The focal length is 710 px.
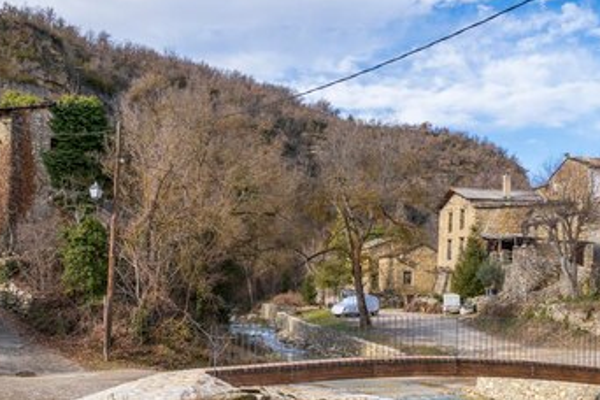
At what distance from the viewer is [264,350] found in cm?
3152

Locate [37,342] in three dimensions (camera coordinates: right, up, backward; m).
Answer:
(-8.24, -4.49, -21.94)

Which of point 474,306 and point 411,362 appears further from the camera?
point 474,306

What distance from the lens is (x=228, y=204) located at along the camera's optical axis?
25.9 m

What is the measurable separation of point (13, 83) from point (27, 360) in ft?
148

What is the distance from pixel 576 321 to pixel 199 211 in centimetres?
1813

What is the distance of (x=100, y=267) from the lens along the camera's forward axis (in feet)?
76.5

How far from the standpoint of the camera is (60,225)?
26.4 meters

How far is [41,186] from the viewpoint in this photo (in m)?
31.2

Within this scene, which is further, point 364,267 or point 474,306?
point 364,267

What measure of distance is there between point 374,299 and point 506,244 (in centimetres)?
1150

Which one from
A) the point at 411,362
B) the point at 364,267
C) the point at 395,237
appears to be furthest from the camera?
the point at 364,267

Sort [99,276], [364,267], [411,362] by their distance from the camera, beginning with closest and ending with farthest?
1. [411,362]
2. [99,276]
3. [364,267]

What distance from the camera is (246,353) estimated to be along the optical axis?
28.3 metres

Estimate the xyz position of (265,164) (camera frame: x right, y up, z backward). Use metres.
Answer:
(-1.57, 1.61, -32.73)

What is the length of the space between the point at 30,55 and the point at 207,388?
6204 cm

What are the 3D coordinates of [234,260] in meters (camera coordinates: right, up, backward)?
(-2.65, -2.45, -28.41)

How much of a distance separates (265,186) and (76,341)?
458 inches

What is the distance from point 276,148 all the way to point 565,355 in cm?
2347

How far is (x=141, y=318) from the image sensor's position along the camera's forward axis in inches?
888

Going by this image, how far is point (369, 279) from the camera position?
53.7 metres

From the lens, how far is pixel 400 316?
41706 mm
